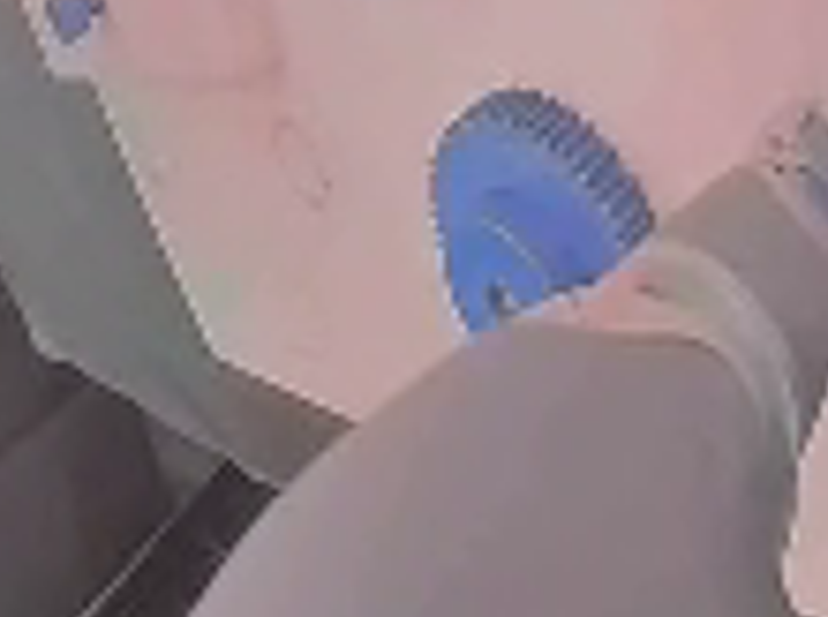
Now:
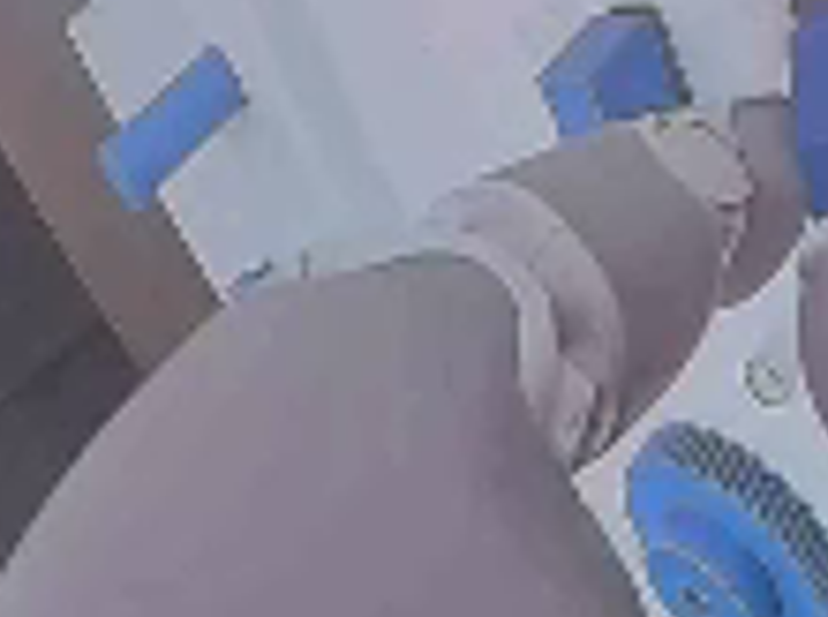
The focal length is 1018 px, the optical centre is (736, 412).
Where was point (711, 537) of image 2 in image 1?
[531, 217]
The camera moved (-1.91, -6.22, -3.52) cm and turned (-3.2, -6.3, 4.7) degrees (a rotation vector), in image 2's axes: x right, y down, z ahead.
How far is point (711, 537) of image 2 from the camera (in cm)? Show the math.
Match in image 1: (531, 217)
Lens distortion: too large to triangulate
Depth by eye ~ 22.8 cm
